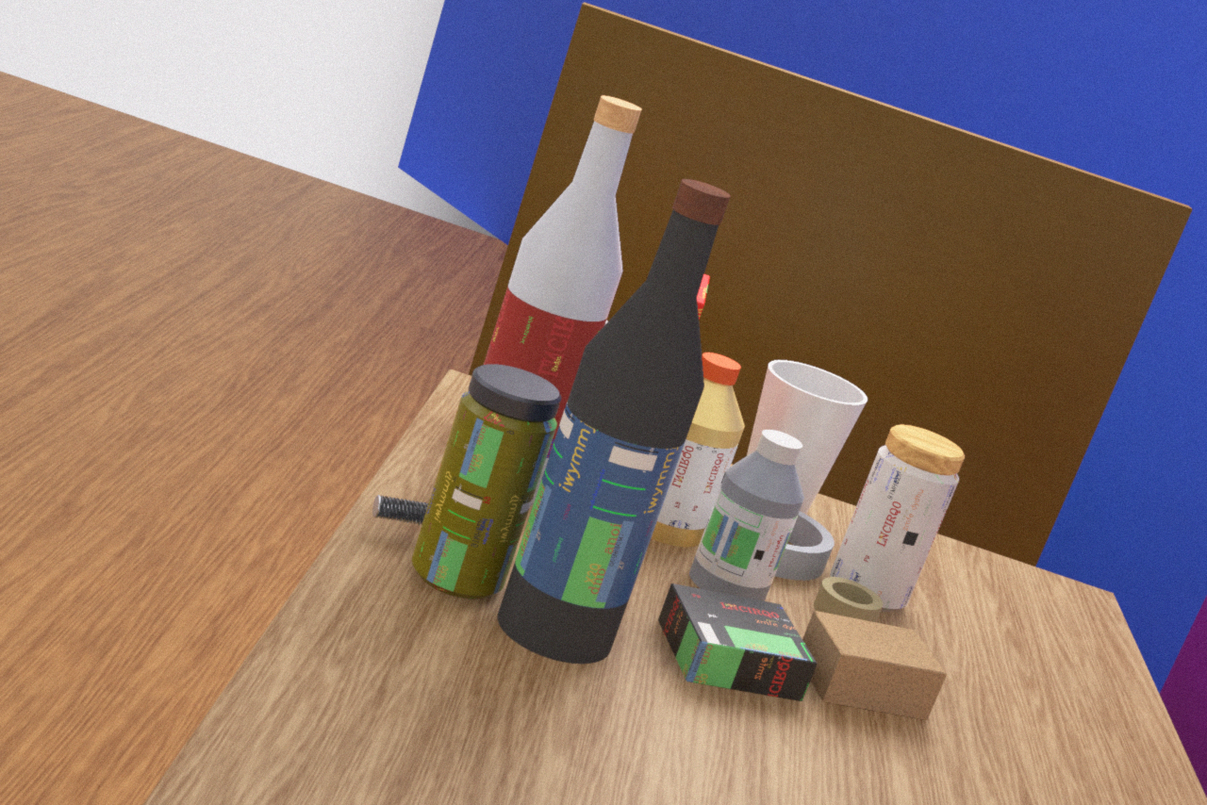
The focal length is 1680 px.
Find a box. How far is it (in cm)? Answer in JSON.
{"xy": [735, 643], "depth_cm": 106.9}
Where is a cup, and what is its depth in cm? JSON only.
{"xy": [808, 418], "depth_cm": 135.0}
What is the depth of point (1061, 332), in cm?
171.4
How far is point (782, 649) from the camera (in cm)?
108.2
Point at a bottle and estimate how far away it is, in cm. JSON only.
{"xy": [616, 451], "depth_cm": 99.3}
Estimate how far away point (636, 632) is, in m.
1.109
